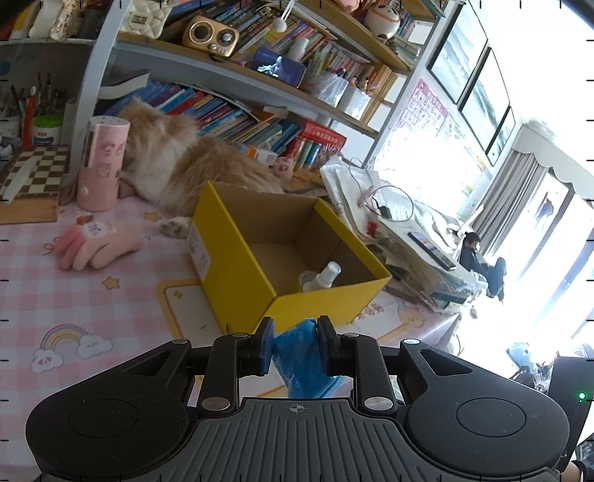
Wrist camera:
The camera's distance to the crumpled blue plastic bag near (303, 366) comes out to 0.122 m.
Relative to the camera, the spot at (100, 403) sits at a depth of 0.050 m.
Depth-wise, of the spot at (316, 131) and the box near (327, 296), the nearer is the box near (327, 296).
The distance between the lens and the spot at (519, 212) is 2.710 m.
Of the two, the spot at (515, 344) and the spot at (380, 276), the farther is the spot at (515, 344).
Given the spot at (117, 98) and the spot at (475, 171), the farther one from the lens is the spot at (475, 171).
